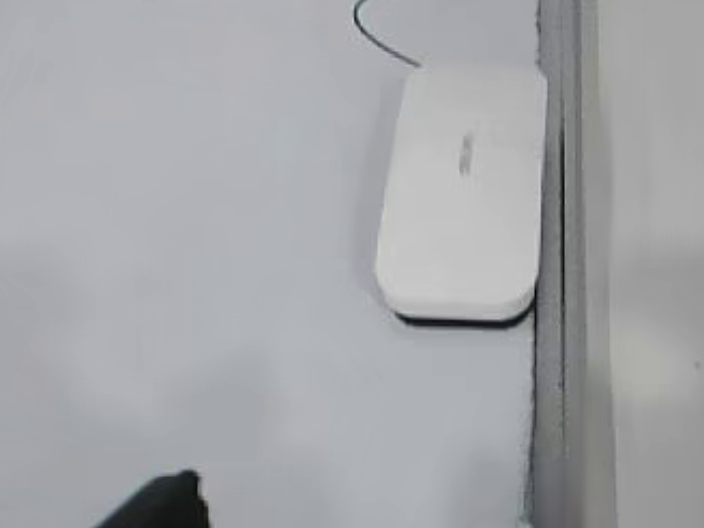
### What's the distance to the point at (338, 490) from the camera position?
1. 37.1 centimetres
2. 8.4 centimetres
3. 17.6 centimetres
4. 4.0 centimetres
1

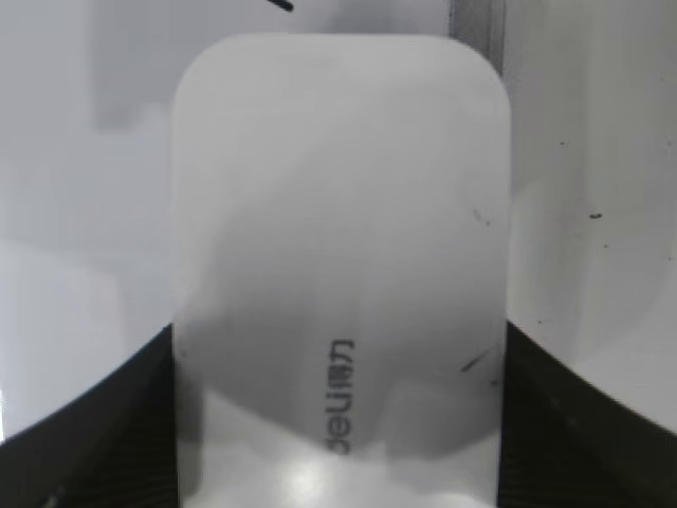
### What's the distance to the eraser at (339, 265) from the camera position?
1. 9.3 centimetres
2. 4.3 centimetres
1

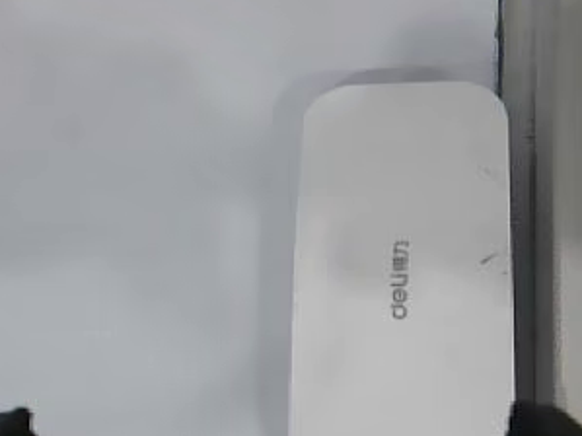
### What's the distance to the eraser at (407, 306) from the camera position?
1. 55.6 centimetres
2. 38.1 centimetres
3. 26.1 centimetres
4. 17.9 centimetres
3

